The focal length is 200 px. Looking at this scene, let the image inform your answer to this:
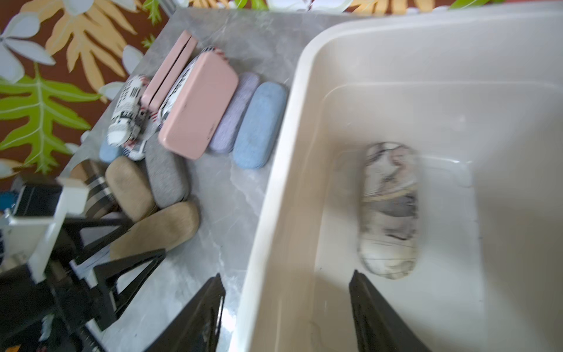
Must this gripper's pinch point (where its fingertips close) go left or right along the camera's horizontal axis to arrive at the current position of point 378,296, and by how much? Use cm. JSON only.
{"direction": "right", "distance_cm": 3.9}

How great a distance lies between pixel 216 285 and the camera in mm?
91

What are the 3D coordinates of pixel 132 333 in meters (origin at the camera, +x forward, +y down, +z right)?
(0.309, 0.230, -0.231)

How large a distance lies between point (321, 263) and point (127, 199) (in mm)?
353

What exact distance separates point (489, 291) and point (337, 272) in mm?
157

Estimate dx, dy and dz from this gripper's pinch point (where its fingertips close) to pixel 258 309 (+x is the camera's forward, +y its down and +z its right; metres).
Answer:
(0.027, 0.026, -0.014)

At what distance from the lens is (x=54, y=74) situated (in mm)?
474

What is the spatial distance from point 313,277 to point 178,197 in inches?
9.81

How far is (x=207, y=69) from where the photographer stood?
1.027 feet

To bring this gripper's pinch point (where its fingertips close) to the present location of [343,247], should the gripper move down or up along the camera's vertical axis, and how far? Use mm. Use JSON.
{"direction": "down", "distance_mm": 40}

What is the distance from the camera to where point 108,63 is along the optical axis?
0.557m

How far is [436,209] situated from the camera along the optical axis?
0.833ft

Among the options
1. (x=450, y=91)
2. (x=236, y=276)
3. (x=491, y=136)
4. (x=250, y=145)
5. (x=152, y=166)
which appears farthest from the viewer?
(x=152, y=166)

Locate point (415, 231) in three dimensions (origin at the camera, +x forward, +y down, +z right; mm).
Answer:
(224, 59, 153)

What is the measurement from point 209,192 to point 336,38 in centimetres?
29.4

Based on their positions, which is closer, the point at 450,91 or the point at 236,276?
the point at 450,91

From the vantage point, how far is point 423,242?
9.69 inches

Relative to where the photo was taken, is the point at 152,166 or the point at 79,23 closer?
the point at 152,166

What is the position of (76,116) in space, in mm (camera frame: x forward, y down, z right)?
(531, -149, -547)

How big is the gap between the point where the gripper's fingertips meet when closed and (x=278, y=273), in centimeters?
5.4

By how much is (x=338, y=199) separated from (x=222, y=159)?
0.222 meters

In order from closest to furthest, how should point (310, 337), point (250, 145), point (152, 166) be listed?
point (310, 337)
point (250, 145)
point (152, 166)

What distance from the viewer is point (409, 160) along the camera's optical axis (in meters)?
0.243

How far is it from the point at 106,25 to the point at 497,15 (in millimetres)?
781

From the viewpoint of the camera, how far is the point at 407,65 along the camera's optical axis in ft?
0.547

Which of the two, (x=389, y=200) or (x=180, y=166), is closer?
(x=389, y=200)

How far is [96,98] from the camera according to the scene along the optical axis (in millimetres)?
555
